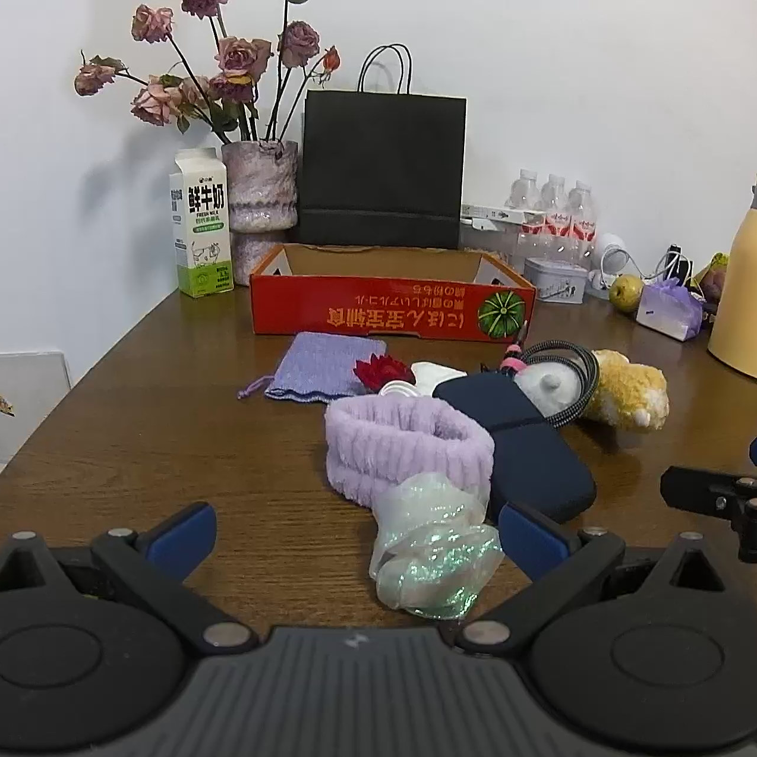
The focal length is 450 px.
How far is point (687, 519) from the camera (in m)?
0.241
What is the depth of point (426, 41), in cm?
60.9
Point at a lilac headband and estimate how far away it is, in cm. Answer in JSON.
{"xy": [381, 438], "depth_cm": 24.1}
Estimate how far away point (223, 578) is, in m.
0.209
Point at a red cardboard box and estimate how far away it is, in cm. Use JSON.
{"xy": [348, 290], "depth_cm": 47.9}
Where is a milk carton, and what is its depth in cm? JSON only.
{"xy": [199, 183], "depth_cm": 57.8}
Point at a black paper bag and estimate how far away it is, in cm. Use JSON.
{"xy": [381, 173], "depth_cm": 63.4}
